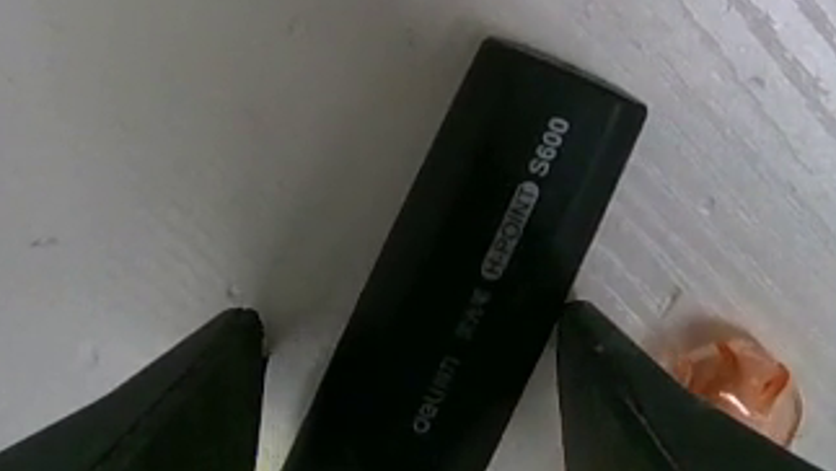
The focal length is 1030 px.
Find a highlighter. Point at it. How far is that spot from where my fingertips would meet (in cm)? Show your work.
Where the fingertips would meet: at (409, 326), depth ≈ 14.9 cm
Highlighter: at (467, 252), depth ≈ 13.4 cm
Forward = object depth - fingertip depth = 13.4 - 14.9 = -1.5 cm
Right of the fingertips ≈ 0.8 cm
Down from the fingertips ≈ -1.2 cm
Distance = sqrt(forward^2 + right^2 + down^2) = sqrt((-1.5)^2 + 0.8^2 + (-1.2)^2) = 2.1 cm
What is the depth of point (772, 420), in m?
0.145
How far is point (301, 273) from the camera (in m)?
0.148
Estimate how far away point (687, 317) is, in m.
0.148
